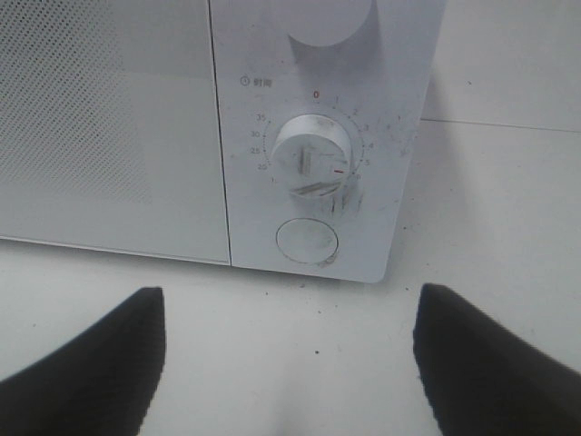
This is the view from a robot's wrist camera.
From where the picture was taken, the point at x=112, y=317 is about 97mm away.
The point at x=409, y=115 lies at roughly 203mm from the camera.
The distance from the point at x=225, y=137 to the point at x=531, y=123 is 383mm.
